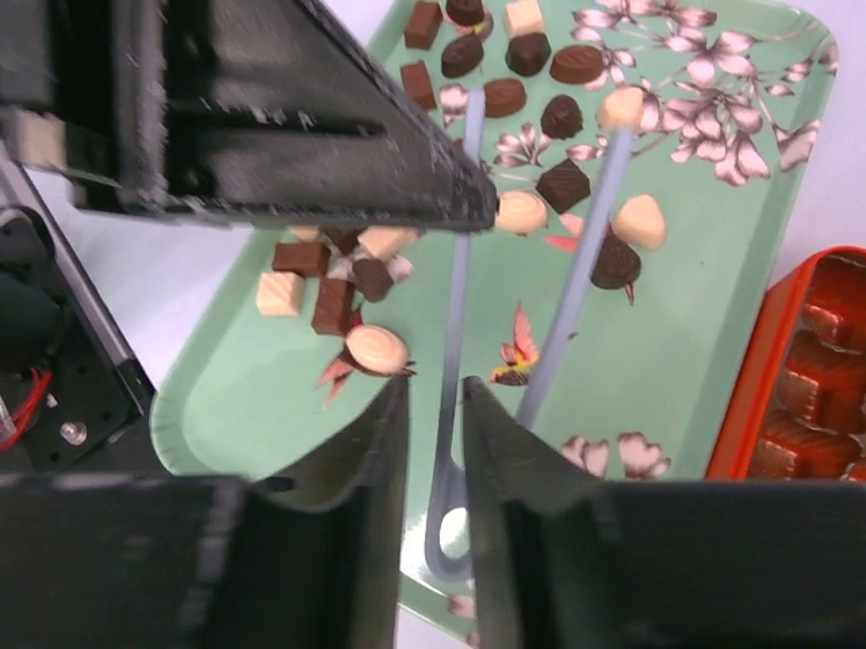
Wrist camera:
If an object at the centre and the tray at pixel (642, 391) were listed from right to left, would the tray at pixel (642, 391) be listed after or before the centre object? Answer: before
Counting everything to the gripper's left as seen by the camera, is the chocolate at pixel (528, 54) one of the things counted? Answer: no
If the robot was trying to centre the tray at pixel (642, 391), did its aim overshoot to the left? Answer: yes
